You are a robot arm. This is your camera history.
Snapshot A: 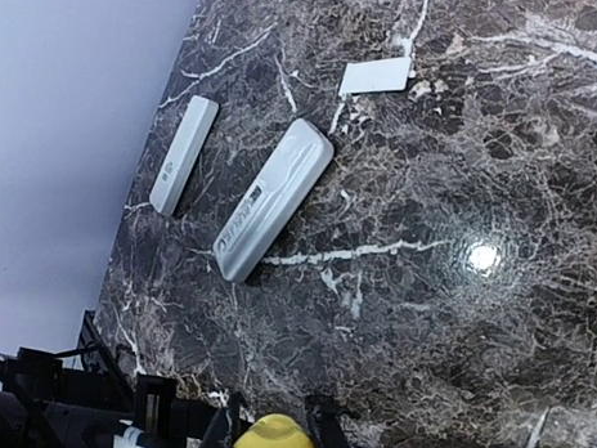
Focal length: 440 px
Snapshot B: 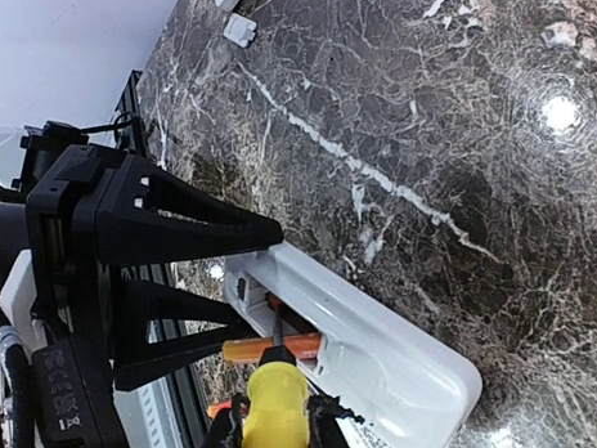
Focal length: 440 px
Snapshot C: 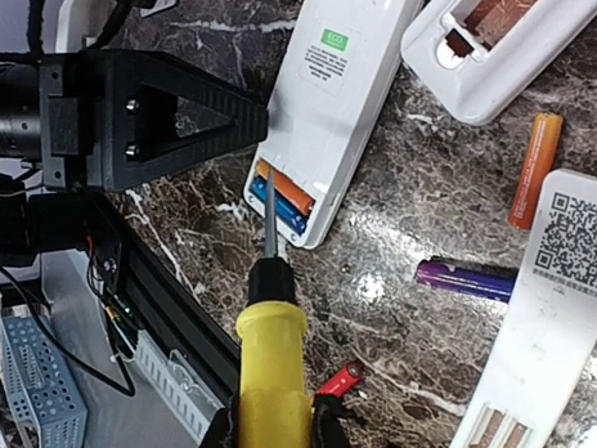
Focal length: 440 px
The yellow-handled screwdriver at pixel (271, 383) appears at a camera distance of 3.7 in.
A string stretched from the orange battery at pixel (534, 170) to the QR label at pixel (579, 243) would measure 1.2 in.
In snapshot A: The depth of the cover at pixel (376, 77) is 11.2 in.
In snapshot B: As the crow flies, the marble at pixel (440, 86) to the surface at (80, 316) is 7.5 in.
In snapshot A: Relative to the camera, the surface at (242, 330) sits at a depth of 13.0 in.
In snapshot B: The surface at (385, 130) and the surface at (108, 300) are 6.2 in apart.
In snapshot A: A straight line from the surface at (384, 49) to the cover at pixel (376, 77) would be 1.0 in long.
